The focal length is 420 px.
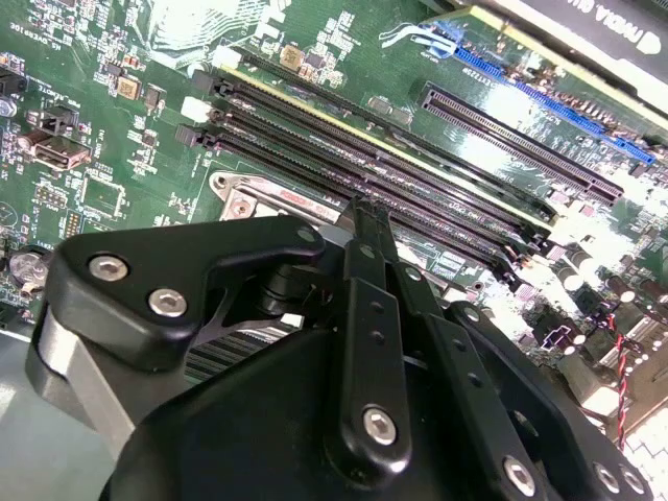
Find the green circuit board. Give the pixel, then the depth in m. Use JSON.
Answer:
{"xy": [125, 115], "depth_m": 0.163}

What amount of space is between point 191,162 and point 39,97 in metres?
0.062

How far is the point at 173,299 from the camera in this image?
75 millimetres

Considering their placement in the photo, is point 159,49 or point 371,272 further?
point 159,49

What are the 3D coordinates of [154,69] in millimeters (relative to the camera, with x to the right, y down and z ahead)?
(-67, -67, 154)

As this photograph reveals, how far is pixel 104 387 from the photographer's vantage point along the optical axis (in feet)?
0.222

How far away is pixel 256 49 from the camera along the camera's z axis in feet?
0.492

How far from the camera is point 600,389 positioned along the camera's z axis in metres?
0.187

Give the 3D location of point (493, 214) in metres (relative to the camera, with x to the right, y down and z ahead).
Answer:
(0.068, -0.014, 0.175)

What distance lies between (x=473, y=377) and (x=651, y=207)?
144 millimetres

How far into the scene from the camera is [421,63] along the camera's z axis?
15.0cm

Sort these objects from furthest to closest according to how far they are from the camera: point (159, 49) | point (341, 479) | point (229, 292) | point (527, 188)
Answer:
point (527, 188) > point (159, 49) > point (229, 292) > point (341, 479)

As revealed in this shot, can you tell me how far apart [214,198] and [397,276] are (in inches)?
3.66

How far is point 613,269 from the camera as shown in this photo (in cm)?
18.9

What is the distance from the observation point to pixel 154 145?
0.168 metres

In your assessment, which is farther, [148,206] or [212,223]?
[148,206]

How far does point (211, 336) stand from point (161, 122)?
103mm

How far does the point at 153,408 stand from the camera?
0.221 feet
